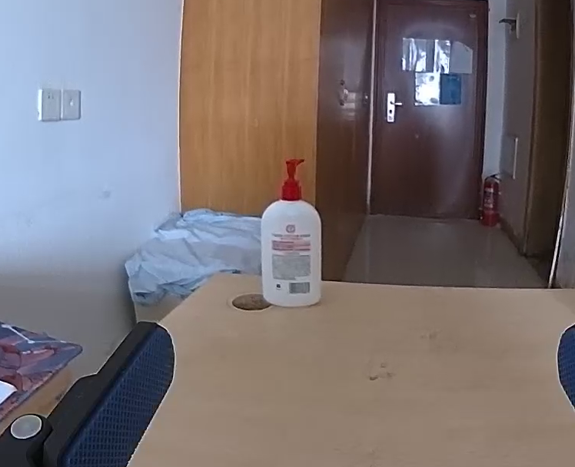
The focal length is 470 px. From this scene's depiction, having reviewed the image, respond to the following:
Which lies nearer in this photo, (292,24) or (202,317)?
(202,317)

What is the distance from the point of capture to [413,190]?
4107 millimetres

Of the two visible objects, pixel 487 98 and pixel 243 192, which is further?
pixel 487 98

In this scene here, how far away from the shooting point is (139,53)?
4.947 feet

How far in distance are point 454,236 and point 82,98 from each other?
2962mm

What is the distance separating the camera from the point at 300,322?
1.911ft

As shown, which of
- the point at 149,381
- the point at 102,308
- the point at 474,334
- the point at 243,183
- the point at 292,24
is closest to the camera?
the point at 149,381

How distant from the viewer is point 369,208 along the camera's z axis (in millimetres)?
4242

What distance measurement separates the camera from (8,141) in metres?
1.008

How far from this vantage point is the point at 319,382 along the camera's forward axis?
45.3cm

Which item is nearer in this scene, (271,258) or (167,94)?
(271,258)

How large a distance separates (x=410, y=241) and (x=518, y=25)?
189.1 centimetres

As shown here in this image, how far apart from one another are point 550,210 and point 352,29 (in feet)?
5.683

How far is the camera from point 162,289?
1.468 metres

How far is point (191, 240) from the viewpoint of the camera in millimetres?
1675

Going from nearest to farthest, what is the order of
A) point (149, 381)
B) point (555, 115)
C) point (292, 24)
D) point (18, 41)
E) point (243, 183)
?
1. point (149, 381)
2. point (18, 41)
3. point (292, 24)
4. point (243, 183)
5. point (555, 115)

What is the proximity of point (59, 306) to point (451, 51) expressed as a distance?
145.62 inches

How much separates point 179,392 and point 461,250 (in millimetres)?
3039

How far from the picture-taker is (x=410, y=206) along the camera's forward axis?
4145 millimetres

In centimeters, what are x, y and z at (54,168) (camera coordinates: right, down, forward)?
(-65.3, -16.2, 119.2)

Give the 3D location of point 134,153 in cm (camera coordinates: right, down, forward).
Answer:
(-53.8, -26.7, 157.7)

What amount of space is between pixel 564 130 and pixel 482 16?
159.1 centimetres

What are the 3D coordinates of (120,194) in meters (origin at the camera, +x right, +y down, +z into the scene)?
(-0.565, -0.119, 1.520)
